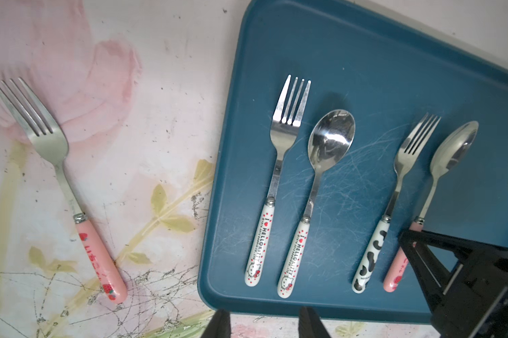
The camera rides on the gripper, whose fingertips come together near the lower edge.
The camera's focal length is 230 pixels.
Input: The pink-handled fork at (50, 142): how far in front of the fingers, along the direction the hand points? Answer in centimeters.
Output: 10.6 centimeters.
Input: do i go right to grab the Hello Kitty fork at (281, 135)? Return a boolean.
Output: True
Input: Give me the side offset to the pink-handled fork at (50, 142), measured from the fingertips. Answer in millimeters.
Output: Left 161 millimeters.
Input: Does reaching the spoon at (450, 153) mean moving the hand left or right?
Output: Right.
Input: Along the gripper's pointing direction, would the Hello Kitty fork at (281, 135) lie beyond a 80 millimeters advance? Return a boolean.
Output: True
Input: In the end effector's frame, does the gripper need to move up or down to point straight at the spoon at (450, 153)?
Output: Up.
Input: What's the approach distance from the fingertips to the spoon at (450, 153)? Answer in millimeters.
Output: 142 millimeters.
